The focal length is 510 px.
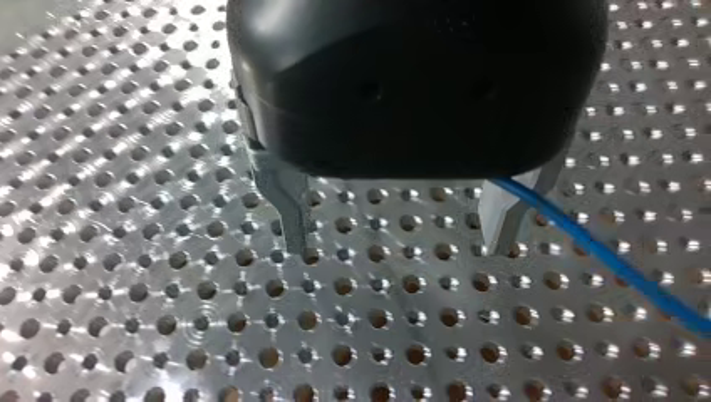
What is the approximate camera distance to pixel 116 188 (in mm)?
238

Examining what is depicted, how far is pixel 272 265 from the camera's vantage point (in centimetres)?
21.6

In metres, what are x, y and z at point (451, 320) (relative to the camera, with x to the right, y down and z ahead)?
(0.036, 0.042, 0.204)

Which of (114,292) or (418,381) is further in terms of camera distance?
(114,292)

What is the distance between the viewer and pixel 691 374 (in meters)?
0.188

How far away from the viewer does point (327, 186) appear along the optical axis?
0.233m

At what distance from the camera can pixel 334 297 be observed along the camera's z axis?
0.208m

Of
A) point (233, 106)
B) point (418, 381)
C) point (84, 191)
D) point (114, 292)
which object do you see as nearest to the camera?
point (418, 381)

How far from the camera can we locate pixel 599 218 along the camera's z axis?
218mm

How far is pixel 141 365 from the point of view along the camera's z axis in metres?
0.199

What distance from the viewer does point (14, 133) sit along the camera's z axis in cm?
25.9

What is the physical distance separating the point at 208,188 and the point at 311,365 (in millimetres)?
96

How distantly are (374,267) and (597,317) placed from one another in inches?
3.52

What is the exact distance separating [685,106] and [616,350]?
0.420 feet

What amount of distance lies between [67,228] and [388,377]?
15.7 centimetres

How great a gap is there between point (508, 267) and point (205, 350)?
0.415 feet

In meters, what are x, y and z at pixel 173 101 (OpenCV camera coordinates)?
(-0.096, -0.059, 0.261)

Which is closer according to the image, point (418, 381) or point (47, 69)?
point (418, 381)

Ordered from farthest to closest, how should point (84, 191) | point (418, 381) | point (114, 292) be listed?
1. point (84, 191)
2. point (114, 292)
3. point (418, 381)

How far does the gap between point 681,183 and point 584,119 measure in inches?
1.98

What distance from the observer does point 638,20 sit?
27.0 centimetres

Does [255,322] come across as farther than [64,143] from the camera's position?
No

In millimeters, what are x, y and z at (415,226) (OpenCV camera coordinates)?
(24, 4, 225)
